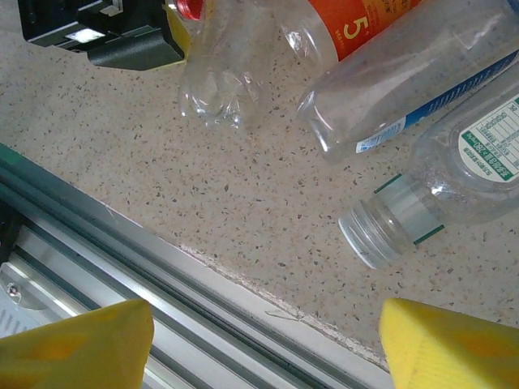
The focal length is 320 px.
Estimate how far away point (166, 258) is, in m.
0.264
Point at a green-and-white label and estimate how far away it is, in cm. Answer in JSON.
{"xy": [489, 143], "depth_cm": 14.9}
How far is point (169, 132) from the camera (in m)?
0.269
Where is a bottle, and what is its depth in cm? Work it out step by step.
Pixel: (448, 46)
Opposite edges: (389, 28), (439, 108)
Size in pixels = sqrt((439 - 389)**2 + (108 - 28)**2) = 94 px
Real size ~ 5.4 cm
Distance = focal length * real size / size in pixels = 320 * 5.4 / 94 = 18.4 cm
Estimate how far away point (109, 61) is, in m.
0.195
